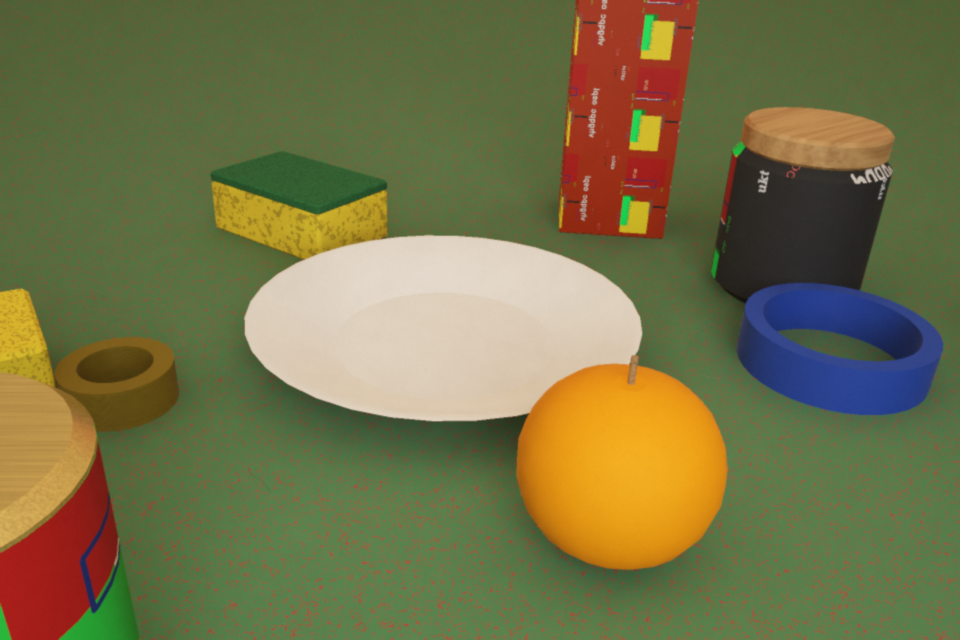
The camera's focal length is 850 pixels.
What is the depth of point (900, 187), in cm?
70.4
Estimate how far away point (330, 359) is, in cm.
41.2
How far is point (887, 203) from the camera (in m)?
0.666
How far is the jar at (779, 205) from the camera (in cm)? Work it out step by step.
Actual size ~ 8.4 cm
Endpoints: (724, 195), (878, 223)
Size in the image = sqrt((878 - 724)**2 + (223 - 195)**2) = 157 px
Distance = focal length * actual size / size in the image = 850 * 8.4 / 157 = 45.5 cm
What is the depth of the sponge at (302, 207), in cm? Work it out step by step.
Actual size ~ 11.7 cm
Endpoints: (212, 182), (386, 231)
Size in the image = sqrt((386 - 212)**2 + (231 - 182)**2) = 181 px
Distance = focal length * actual size / size in the image = 850 * 11.7 / 181 = 54.9 cm
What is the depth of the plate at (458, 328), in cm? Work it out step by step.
Actual size ~ 19.2 cm
Endpoints: (245, 328), (640, 328)
Size in the image = 640 - 245 = 395 px
Distance = focal length * actual size / size in the image = 850 * 19.2 / 395 = 41.3 cm
